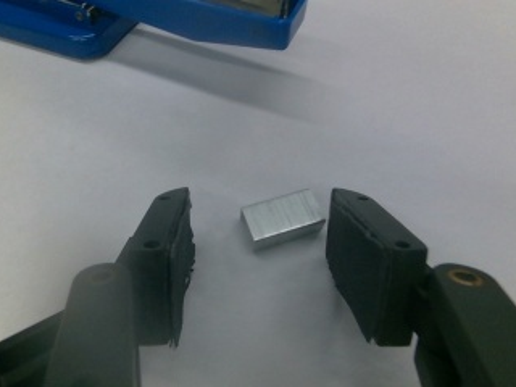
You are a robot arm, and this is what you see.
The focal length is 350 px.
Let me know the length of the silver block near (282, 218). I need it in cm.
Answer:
2 centimeters
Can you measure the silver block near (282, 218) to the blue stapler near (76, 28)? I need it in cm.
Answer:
12 centimeters
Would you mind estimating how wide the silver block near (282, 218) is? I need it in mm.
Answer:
14 millimeters
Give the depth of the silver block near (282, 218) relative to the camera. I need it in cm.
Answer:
11 centimeters
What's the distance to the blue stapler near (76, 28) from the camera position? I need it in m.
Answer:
0.15 meters
